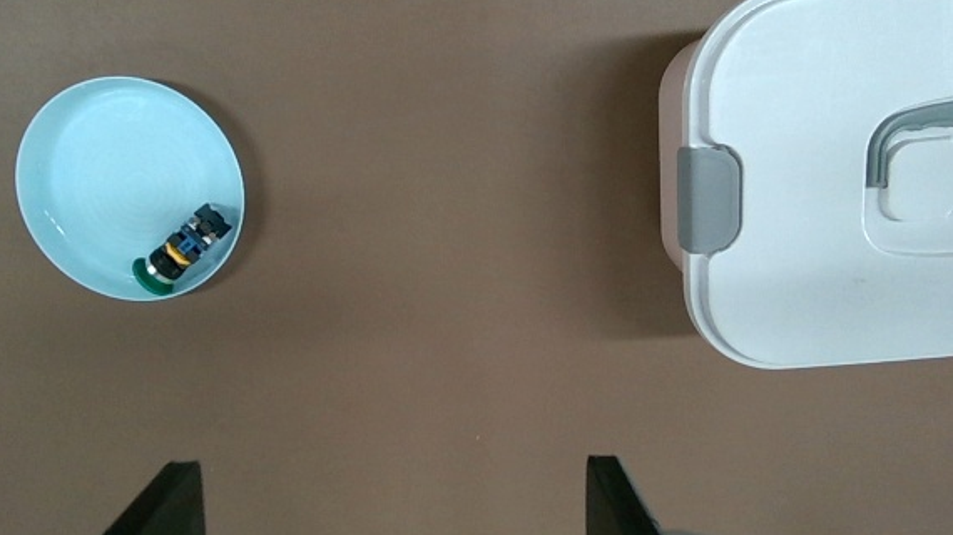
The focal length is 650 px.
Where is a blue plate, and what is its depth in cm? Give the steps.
Pixel: (124, 157)
Endpoints: (17, 188), (243, 188)
Apparent size = 243 − 17 = 226 px
Real size ≈ 18.6 cm
Depth = focal length × real size ÷ apparent size = 650 × 18.6 ÷ 226 = 53.5 cm
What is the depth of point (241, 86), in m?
0.523
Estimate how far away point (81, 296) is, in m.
0.566
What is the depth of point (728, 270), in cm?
39.8
